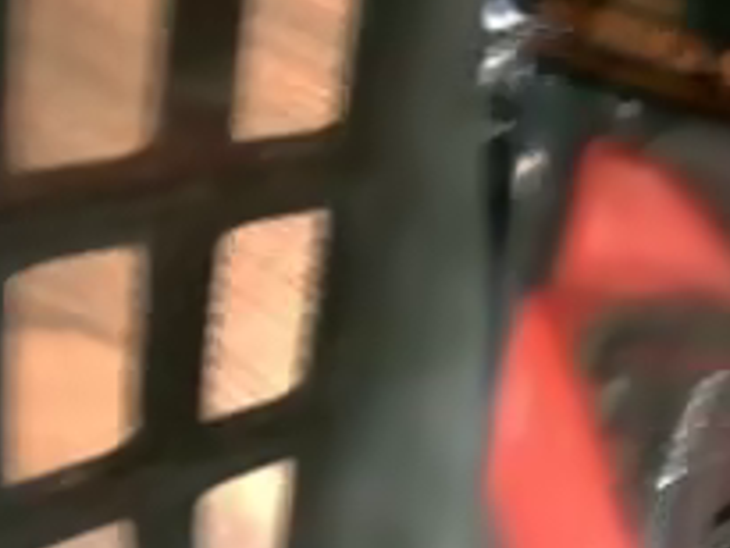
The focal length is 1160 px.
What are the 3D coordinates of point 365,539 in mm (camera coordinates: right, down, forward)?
(1, 40, 178)

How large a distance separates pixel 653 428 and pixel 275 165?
57 millimetres

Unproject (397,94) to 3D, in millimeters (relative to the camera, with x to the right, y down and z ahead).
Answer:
(5, -23, 147)

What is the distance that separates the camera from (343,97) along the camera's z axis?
0.145 metres

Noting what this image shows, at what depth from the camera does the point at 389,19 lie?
14.3 centimetres

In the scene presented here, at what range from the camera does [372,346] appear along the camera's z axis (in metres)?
0.164

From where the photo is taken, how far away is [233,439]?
158mm

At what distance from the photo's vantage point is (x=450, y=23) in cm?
14.3

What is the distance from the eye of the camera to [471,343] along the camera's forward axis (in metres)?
0.161

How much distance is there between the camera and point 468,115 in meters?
0.147

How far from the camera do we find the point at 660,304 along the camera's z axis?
0.112 meters

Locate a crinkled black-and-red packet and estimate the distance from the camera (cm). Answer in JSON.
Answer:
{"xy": [703, 343], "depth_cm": 10.9}
